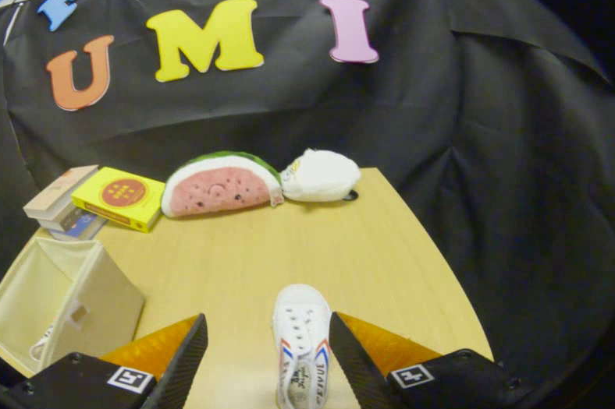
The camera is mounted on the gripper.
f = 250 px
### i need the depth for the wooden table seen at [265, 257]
46.3 cm

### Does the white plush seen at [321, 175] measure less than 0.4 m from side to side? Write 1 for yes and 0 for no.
1

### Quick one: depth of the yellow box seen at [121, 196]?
57.9 cm

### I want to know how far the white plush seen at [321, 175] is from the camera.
55.1 cm

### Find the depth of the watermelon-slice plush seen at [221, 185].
56.4 cm

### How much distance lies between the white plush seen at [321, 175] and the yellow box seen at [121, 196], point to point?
51.3 cm

